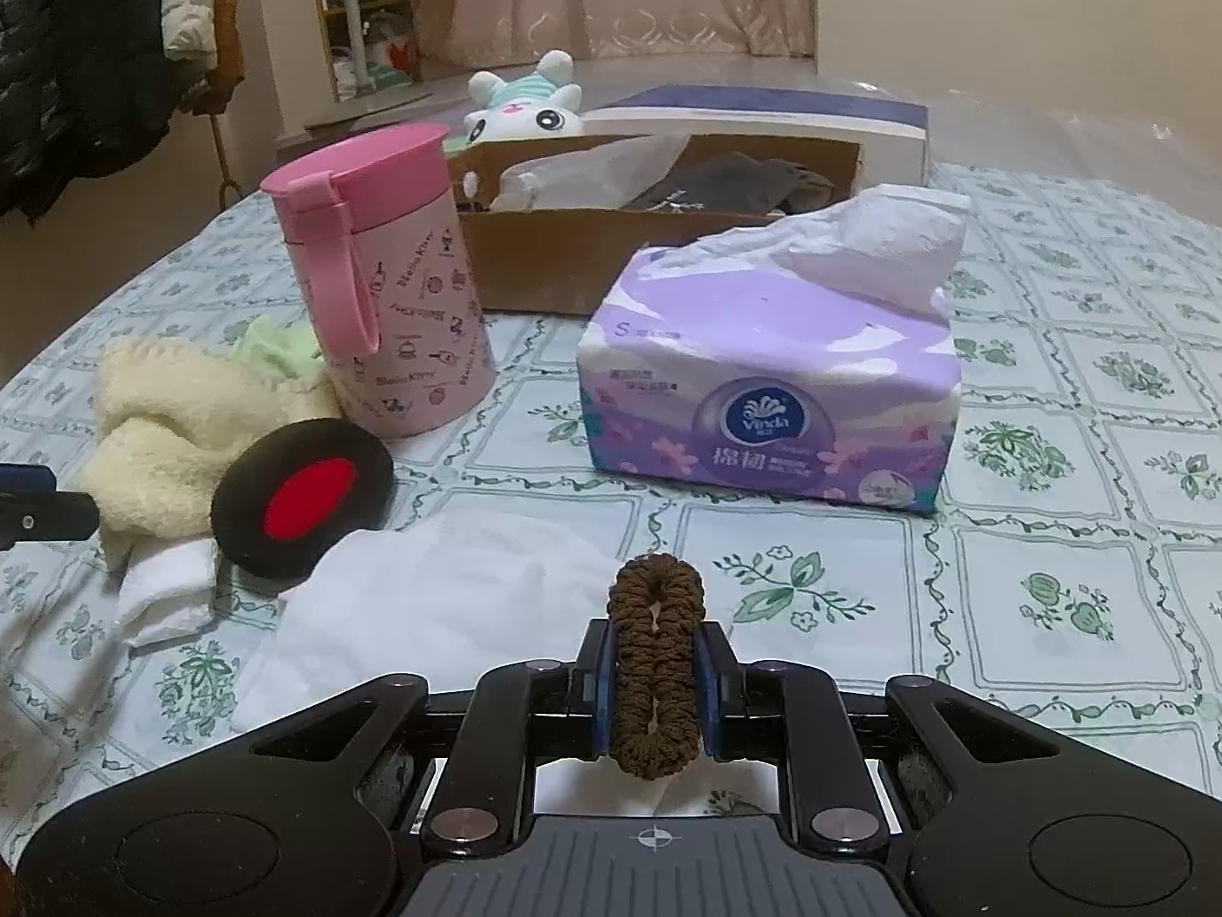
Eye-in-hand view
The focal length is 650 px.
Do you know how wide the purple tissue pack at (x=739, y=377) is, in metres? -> 0.083
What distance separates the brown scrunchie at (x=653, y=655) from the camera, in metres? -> 0.135
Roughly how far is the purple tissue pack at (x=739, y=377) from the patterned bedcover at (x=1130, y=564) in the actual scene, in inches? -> 6.7
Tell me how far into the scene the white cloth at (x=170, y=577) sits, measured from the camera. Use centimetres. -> 20.0
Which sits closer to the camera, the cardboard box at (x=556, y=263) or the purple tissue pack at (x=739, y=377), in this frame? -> purple tissue pack
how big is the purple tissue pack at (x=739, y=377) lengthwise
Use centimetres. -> 13.2
